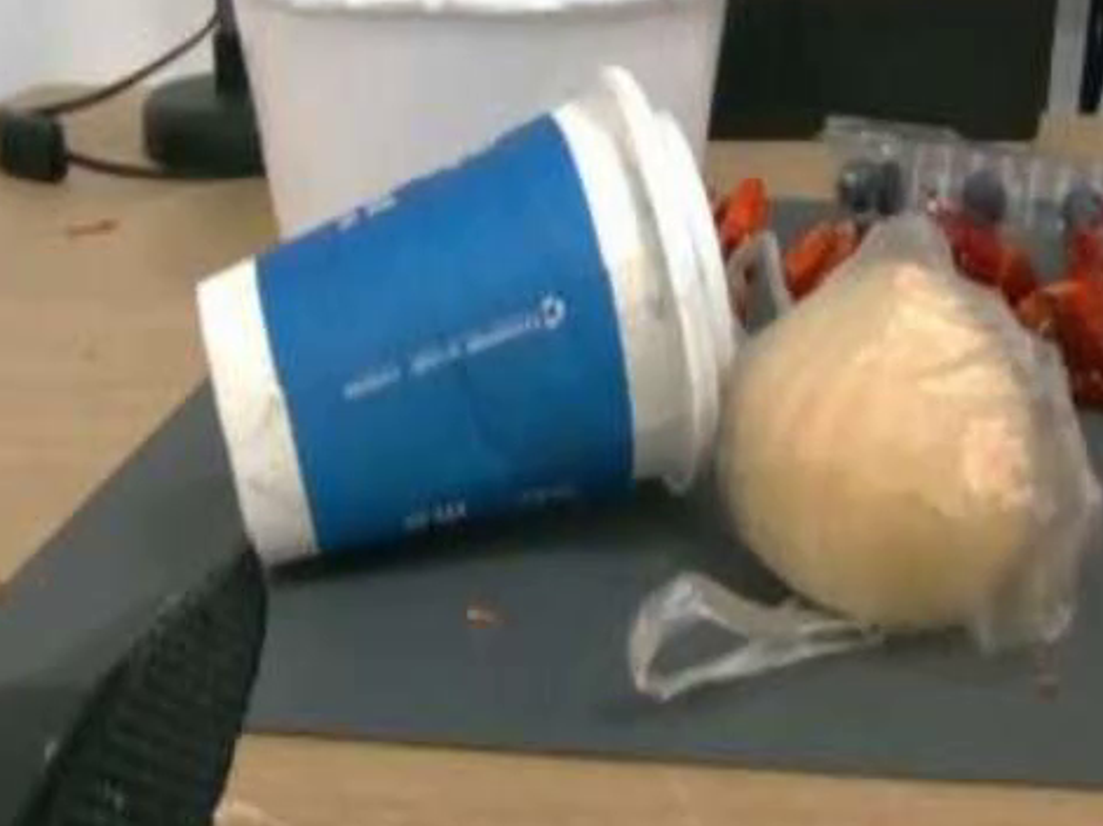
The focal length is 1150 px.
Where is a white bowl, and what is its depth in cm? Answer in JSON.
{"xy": [397, 55], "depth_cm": 41.2}
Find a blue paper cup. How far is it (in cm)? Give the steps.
Location: (508, 336)
Opposite edges: (213, 379), (718, 262)
Size in pixels = √((718 - 213)² + (379 - 262)²) = 518 px
Actual size ≈ 12.4 cm
Distance from the camera = focal length · actual size / size in pixels = 1150 · 12.4 / 518 = 27.5 cm
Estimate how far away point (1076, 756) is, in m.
0.234
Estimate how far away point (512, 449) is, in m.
0.284
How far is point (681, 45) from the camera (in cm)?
45.2
